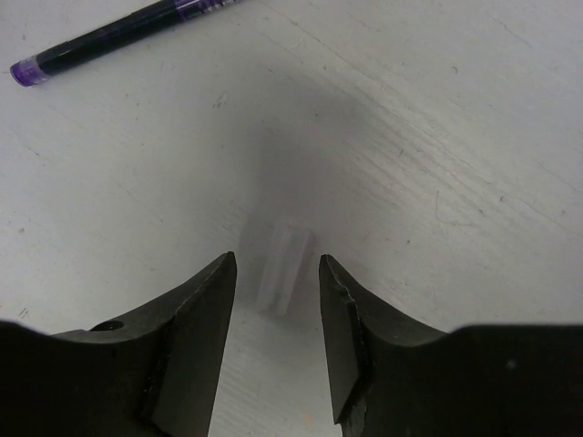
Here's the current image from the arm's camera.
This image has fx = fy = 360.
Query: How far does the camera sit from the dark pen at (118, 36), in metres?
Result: Roughly 0.14 m
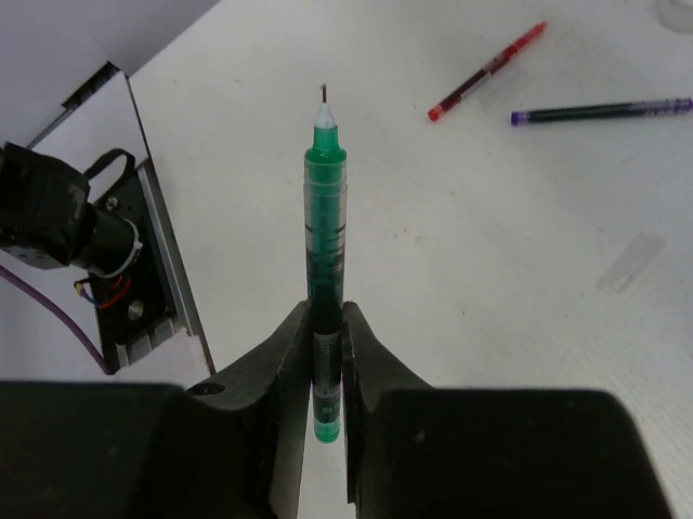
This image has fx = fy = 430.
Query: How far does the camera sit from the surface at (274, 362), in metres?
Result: Roughly 0.09 m
